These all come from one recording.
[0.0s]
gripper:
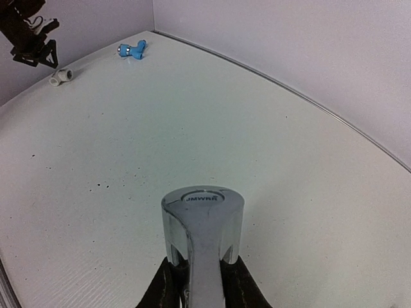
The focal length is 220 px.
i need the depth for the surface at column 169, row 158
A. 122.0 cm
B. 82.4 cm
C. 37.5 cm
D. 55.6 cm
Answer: C
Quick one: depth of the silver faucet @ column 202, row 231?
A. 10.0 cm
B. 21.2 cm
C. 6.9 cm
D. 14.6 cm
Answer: C
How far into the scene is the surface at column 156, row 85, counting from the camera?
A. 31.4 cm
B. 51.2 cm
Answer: B
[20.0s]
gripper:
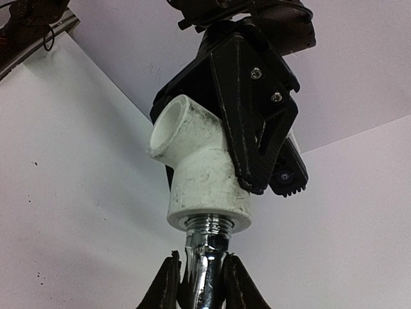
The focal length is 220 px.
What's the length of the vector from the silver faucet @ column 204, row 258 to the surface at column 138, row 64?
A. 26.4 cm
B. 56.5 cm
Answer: B
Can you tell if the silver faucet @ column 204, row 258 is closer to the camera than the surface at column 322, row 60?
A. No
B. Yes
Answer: B
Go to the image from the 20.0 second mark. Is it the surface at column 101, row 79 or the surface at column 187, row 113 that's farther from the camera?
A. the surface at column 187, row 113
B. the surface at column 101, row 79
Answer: B
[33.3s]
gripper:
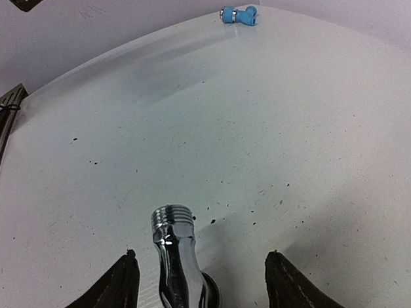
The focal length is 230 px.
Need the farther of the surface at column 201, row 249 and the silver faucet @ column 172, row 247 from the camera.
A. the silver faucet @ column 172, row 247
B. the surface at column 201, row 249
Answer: B
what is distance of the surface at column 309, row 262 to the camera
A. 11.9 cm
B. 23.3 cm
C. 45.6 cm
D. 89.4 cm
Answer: A
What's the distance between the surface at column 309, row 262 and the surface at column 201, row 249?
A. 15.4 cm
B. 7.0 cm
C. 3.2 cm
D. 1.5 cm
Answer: B
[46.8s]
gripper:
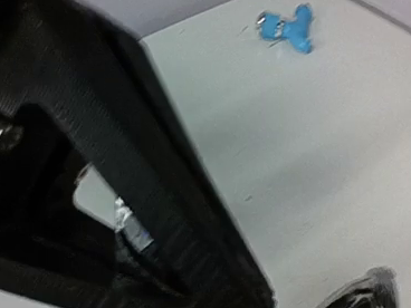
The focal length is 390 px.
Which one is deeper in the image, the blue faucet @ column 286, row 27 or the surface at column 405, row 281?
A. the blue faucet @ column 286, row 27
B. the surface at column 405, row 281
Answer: A
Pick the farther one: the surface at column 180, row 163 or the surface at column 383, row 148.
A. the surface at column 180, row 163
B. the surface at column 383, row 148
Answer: B
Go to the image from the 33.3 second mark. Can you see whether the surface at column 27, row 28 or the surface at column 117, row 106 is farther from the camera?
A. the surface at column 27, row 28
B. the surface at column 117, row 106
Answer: A
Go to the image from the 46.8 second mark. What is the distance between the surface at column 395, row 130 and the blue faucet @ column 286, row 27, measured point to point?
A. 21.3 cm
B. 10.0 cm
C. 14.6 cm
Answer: A
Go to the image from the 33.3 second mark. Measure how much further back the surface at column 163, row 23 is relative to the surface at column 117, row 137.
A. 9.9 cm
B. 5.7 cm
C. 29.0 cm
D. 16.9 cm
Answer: C
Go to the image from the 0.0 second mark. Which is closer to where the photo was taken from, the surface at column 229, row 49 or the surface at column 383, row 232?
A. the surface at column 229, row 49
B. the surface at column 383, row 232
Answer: B
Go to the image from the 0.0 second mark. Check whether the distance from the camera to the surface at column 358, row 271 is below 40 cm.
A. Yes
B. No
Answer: A
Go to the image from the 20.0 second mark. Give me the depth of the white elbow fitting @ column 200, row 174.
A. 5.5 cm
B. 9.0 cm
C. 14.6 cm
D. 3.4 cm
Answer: B
